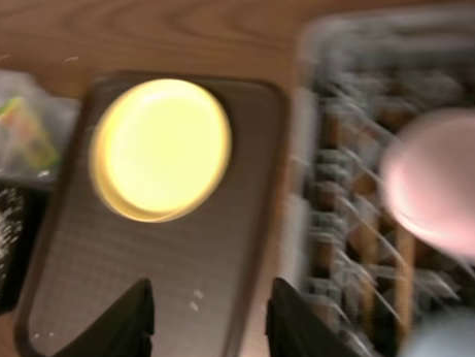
> How far in the gripper's pointing direction does the yellow plate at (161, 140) lie beyond the fingertips? Round it. Don't use digits.
thirty-five centimetres
